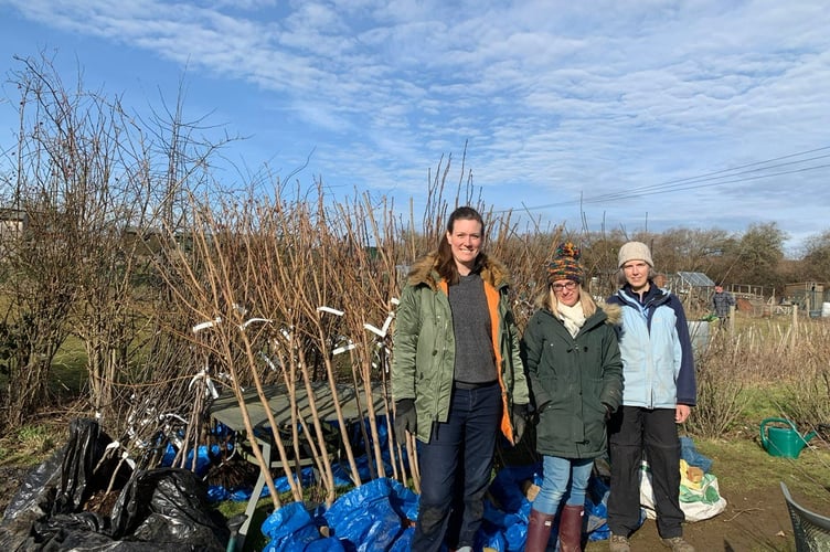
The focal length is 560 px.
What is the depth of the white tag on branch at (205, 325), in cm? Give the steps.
Edges: (192, 330), (221, 320)
Real size: about 18.5 cm
Size in the image = sqrt((221 - 192)^2 + (330 - 320)^2) = 31 px
Depth = focal length * real size / size in the image = 560 * 18.5 / 31 = 334.2 cm
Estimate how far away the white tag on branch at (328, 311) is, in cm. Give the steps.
Edges: (317, 308), (344, 314)
Real size: about 17.3 cm
Size in the image = sqrt((344 - 317)^2 + (314 - 308)^2) = 28 px
Depth = focal length * real size / size in the image = 560 * 17.3 / 28 = 346.0 cm
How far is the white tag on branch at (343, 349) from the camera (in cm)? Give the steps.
Edges: (332, 353), (355, 344)
Real size: about 16.1 cm
Size in the image = sqrt((355 - 332)^2 + (353 - 344)^2) = 25 px
Depth = focal length * real size / size in the image = 560 * 16.1 / 25 = 360.6 cm
